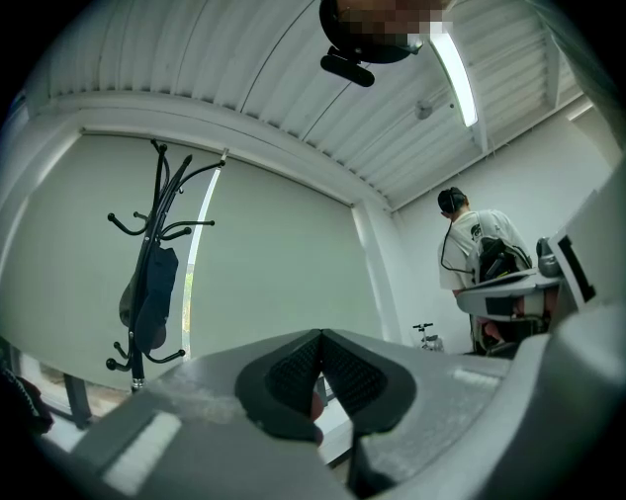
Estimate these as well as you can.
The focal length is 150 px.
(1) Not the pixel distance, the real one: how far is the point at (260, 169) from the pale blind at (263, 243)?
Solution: Best guess: 85.4 centimetres.
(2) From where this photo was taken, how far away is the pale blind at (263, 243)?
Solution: 108.9 centimetres, roughly.
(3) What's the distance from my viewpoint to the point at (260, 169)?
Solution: Around 139.2 centimetres.
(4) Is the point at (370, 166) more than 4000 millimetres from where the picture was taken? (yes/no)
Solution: No
